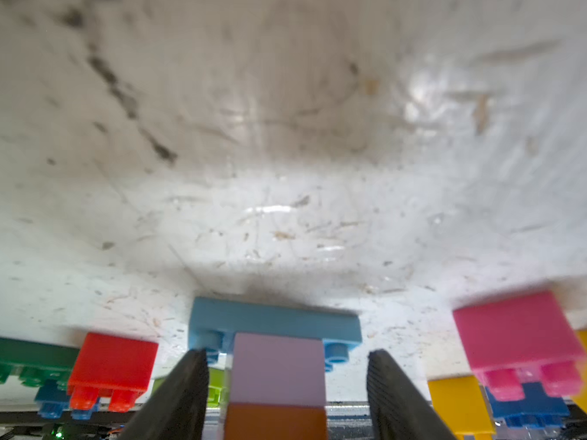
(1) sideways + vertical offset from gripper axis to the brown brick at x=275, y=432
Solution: 0.004m left and 0.008m down.
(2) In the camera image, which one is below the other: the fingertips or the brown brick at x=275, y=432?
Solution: In the camera image, the brown brick at x=275, y=432 is below the fingertips.
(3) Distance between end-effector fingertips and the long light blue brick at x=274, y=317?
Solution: I estimate 0.015m.
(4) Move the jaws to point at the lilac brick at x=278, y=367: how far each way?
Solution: Approximately 0.003m left and 0.000m down.
